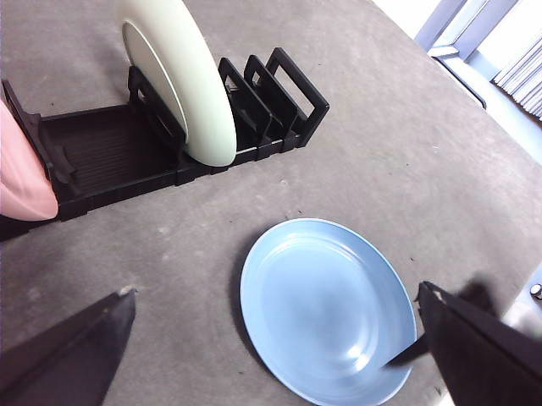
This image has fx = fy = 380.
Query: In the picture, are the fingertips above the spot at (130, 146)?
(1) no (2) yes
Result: 1
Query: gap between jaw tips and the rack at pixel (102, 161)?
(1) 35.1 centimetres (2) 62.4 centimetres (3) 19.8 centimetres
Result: 1
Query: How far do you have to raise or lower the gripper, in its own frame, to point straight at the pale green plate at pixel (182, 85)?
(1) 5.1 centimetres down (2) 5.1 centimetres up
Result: 2
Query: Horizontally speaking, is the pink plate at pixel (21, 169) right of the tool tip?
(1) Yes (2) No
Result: 2
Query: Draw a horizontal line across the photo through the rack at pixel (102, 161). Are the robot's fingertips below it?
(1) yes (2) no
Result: 1
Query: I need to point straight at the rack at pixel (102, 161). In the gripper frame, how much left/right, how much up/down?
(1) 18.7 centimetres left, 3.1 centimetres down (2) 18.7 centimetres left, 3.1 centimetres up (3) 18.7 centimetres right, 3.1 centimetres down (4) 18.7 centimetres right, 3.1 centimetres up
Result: 1
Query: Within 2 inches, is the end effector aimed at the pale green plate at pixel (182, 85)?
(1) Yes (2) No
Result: 2
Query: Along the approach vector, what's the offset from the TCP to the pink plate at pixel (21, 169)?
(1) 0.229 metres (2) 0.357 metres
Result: 1
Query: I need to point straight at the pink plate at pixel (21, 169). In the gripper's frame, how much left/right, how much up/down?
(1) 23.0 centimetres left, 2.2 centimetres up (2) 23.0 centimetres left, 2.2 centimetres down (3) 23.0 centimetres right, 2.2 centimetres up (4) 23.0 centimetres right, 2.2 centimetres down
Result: 2
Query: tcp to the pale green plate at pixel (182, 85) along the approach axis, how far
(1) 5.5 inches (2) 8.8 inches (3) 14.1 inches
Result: 2
